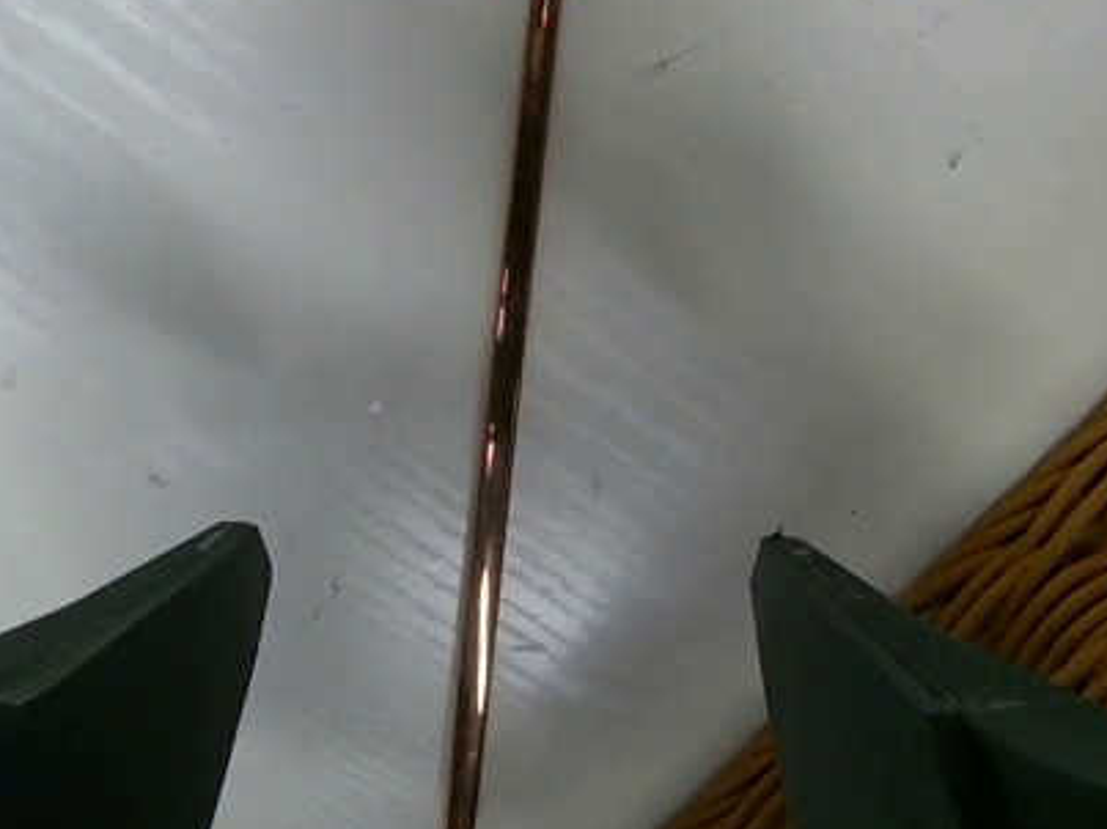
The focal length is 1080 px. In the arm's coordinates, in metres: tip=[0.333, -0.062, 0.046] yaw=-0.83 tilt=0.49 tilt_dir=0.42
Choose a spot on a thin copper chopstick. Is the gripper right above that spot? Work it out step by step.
Thin copper chopstick: pixel (493, 484)
Going straight down, the gripper lands at: (474, 447)
Offset right in the picture ≈ 0.003 m
Offset up in the picture ≈ -0.007 m
Picture right, in the arm's axes = (cos(yaw), sin(yaw)) = (cos(-0.83), sin(-0.83)) = (0.675, -0.738)
Picture up, in the arm's axes = (-sin(yaw), cos(yaw)) = (0.738, 0.675)
Move = offset right × picture right + offset up × picture up = 0.003 × (0.675, -0.738) + (-0.007) × (0.738, 0.675) = (-0.003, -0.007) m
New position = tip + move = (0.333, -0.062) + (-0.003, -0.007) = (0.330, -0.069) m
Distance to move = √((-0.003)² + (-0.007)²) = 0.008 m
Lined up (within 0.02 m)? 0.008 < 0.02, so yes
